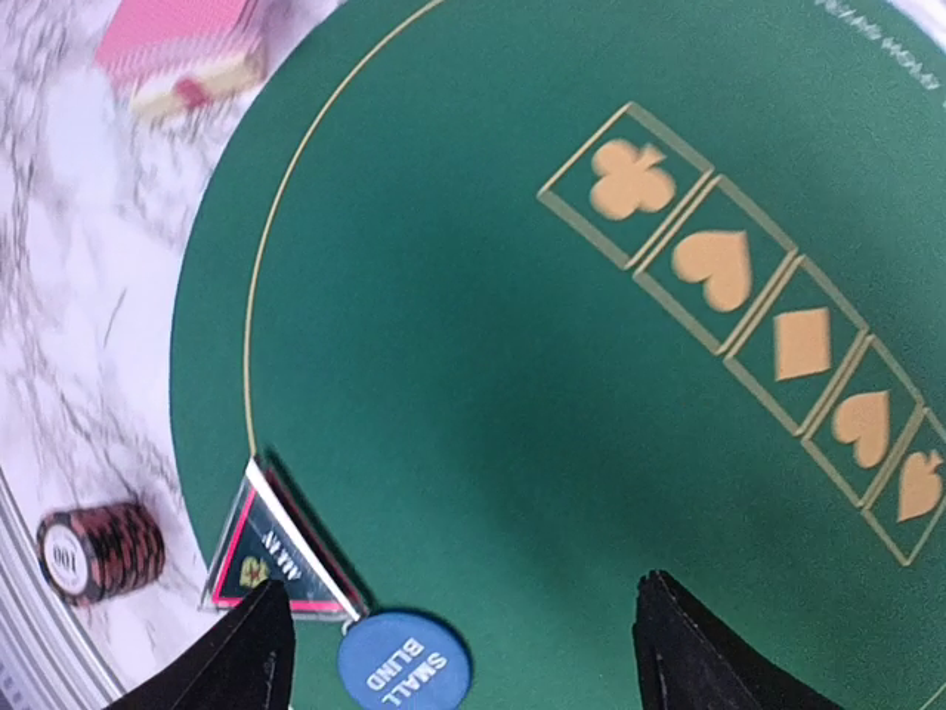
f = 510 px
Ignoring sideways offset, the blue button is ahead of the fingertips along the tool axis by 3.3 cm.
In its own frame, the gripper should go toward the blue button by 2.1 cm left and 8.3 cm down.
